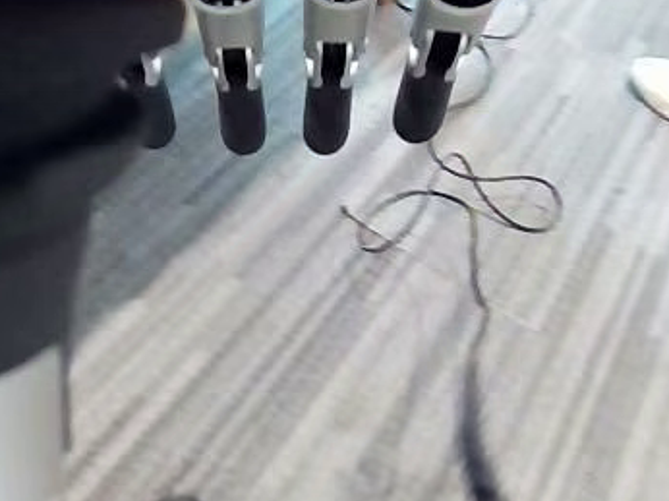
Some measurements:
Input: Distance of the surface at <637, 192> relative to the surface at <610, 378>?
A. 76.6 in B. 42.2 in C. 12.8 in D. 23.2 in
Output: C
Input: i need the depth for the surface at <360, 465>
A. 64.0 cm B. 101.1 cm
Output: A
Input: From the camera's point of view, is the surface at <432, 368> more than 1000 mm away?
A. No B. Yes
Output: A
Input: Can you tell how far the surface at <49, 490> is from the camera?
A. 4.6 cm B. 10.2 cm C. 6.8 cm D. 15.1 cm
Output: D
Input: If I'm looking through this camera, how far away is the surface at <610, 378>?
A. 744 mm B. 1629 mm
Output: A
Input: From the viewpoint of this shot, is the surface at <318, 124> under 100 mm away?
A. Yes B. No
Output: B
